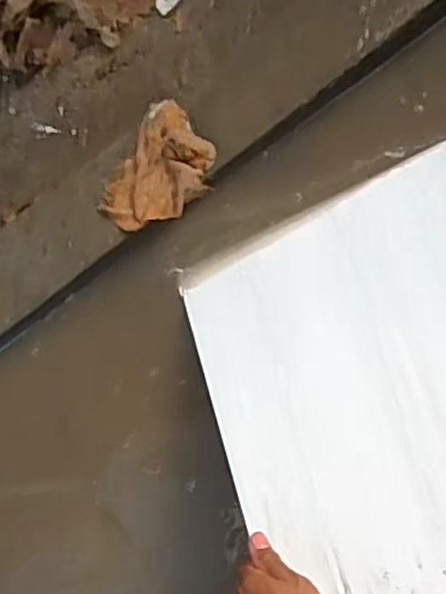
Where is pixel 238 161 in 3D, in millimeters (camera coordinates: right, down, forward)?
(24, -164, 888)

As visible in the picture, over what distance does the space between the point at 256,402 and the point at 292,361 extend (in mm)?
60

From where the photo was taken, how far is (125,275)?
0.881m

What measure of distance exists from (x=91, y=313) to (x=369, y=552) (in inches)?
18.45

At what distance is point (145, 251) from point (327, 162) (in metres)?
0.251

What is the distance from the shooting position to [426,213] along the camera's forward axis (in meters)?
0.777

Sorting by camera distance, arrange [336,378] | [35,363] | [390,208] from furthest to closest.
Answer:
1. [35,363]
2. [390,208]
3. [336,378]

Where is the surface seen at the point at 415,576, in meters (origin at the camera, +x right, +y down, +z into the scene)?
(0.167, 0.244, 0.549)

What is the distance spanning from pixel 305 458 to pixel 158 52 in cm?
74.4

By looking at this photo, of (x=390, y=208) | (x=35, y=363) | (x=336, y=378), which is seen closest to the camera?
(x=336, y=378)

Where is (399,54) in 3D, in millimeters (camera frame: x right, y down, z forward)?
(226, -299, 886)

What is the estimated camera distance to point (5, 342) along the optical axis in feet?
2.926

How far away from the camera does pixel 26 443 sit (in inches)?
34.76

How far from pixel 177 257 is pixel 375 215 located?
252mm

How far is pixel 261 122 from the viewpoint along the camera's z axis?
874 mm

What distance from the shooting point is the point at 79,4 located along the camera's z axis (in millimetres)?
1169

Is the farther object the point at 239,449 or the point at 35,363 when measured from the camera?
the point at 35,363

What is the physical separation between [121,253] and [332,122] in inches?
12.15

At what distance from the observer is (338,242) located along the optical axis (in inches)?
31.66

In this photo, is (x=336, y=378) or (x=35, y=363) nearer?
(x=336, y=378)

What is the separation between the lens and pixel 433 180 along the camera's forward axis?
80.2 centimetres

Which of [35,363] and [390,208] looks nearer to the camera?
[390,208]

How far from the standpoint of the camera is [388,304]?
28.35 inches
